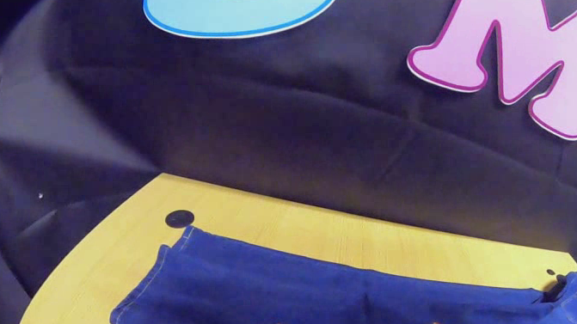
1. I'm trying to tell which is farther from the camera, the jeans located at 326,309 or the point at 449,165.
The point at 449,165
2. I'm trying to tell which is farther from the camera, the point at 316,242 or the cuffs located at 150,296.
The point at 316,242
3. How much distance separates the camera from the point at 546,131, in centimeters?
28 centimeters
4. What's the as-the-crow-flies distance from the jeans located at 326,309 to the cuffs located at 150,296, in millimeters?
247 millimeters
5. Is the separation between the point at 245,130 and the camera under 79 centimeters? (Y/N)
Y
